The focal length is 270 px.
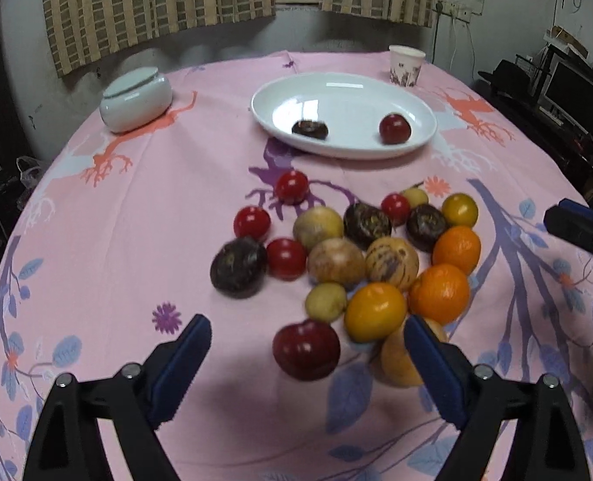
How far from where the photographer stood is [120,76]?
0.773m

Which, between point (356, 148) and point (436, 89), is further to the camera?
point (436, 89)

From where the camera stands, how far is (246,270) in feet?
0.589

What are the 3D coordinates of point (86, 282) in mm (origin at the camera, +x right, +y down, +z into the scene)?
(-201, 39, 194)

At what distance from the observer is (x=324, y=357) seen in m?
0.141

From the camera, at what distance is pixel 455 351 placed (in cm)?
7.7

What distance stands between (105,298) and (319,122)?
0.289 metres

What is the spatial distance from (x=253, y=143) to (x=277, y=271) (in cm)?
18.7

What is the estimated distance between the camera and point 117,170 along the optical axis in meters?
0.290

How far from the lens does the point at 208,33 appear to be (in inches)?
29.95

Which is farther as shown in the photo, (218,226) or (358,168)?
(358,168)

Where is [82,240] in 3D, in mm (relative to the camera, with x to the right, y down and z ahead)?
(-235, -1, 222)

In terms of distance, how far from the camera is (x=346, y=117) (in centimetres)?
34.7

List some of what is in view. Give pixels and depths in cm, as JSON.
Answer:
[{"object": "paper cup", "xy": [407, 65], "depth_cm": 38.8}, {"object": "white lidded jar", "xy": [135, 98], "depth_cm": 32.5}, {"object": "dark red plum", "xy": [306, 349], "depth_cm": 14.0}, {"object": "white oval plate", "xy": [350, 98], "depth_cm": 38.4}]

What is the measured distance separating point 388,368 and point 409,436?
5.6cm

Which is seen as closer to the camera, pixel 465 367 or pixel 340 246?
pixel 465 367

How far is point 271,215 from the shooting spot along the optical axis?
9.39 inches

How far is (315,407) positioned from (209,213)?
0.618ft
